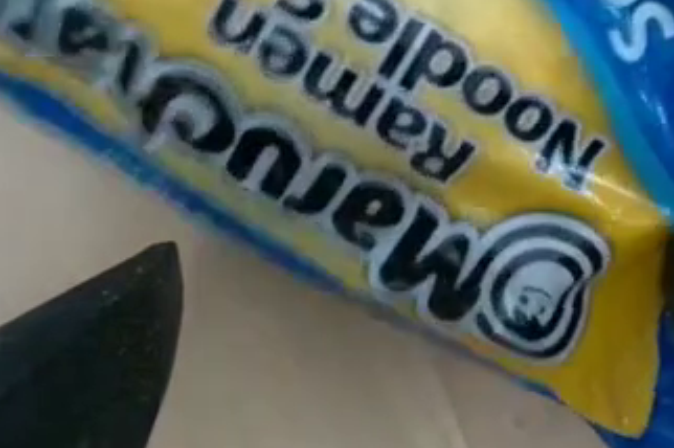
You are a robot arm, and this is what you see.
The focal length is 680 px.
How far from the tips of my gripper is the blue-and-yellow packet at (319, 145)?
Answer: 3.5cm
